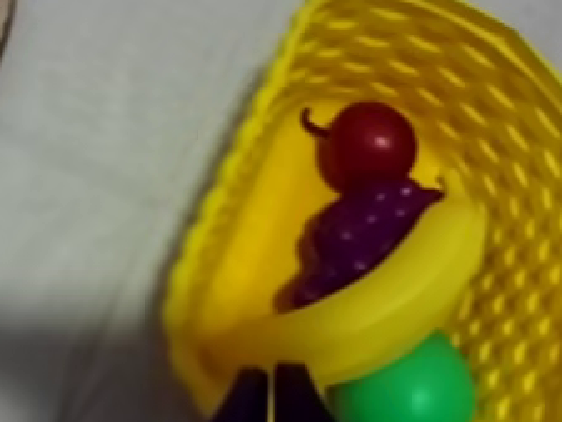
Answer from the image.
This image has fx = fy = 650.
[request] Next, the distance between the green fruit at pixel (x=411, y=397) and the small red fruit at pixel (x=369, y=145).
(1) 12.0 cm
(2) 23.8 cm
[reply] (1) 12.0 cm
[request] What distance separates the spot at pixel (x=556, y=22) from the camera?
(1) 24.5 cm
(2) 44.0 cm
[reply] (2) 44.0 cm
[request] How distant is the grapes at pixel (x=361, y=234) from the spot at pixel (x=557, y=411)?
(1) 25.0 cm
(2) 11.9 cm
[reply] (2) 11.9 cm
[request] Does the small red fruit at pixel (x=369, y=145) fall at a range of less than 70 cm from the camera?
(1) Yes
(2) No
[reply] (1) Yes
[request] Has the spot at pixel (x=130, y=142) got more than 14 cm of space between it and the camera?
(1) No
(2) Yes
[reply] (2) Yes
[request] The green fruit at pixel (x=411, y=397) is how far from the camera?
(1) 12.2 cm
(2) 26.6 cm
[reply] (2) 26.6 cm
